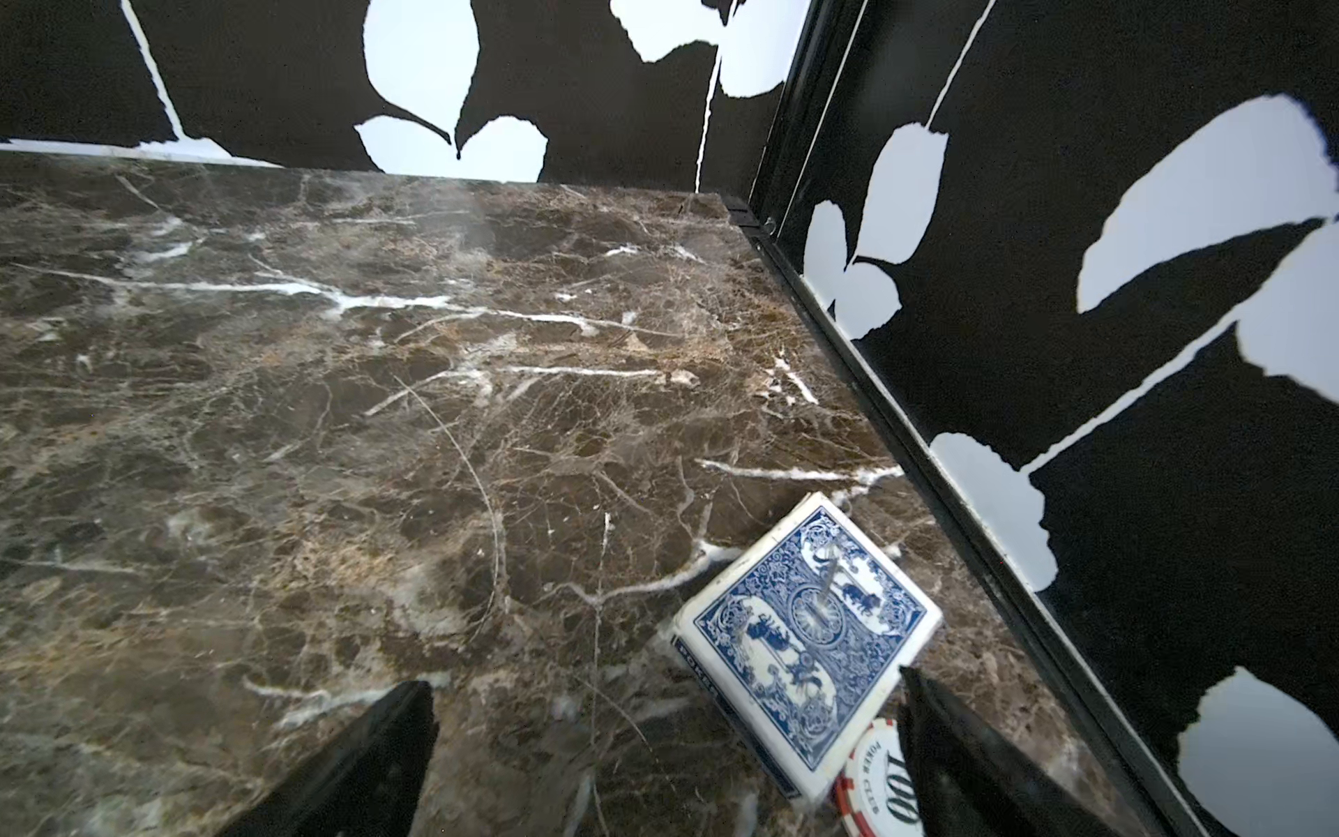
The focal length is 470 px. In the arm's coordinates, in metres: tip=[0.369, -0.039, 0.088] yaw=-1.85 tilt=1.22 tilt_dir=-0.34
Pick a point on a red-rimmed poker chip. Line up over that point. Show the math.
Red-rimmed poker chip: at (881, 778)
Going straight down, the gripper lands at: (624, 773)
Gap right in the picture: about 0.085 m
Gap up in the picture: about 0.000 m
Picture right, in the arm's axes = (cos(yaw), sin(yaw)) = (cos(-1.85), sin(-1.85)) = (-0.276, -0.961)
Picture up, in the arm's axes = (-sin(yaw), cos(yaw)) = (0.961, -0.276)
Move = gap right * picture right + gap up * picture up = 0.085 * (-0.276, -0.961) + 0.000 * (0.961, -0.276) = (-0.023, -0.082) m
New position = tip + move = (0.369, -0.039) + (-0.023, -0.082) = (0.346, -0.121) m
Distance to move = sqrt((-0.023)^2 + (-0.082)^2) = 0.085 m
Lined up before the move (within 0.02 m)? 0.085 >= 0.02, so no
